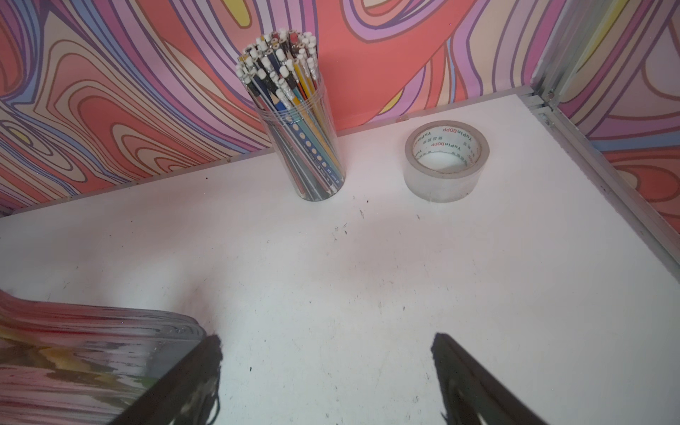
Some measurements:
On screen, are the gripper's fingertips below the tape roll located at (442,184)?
Yes

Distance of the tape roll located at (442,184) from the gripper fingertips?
About 256 millimetres

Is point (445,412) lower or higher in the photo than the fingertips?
Lower

